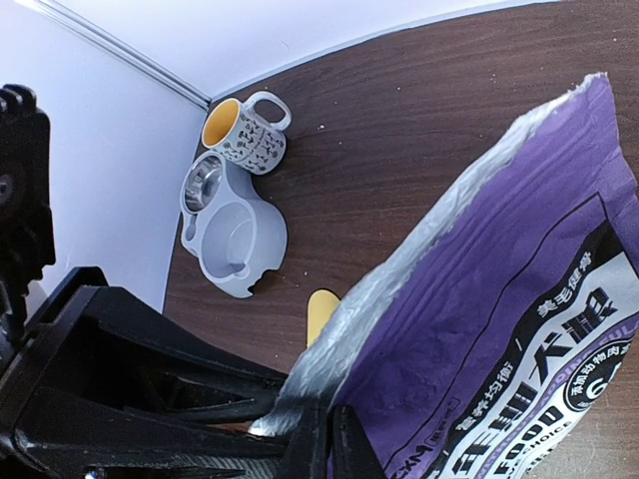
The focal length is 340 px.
Need depth of the spot at column 378, row 343 from the camera. Give it in cm. A rough figure will do.
9 centimetres
I want the one farther from the camera, the spot at column 214, row 362 or the spot at column 383, row 160.
the spot at column 383, row 160
Find out if the spot at column 312, row 297 is farther than 25 centimetres from the camera
yes
When you look at this photo, can you tell me which of the two, the spot at column 292, row 176 or the spot at column 502, row 238, is positioned farther away from the camera that took it?
the spot at column 292, row 176
Quick one: depth of the spot at column 248, row 318, in cm? A rough figure will do.
51 centimetres
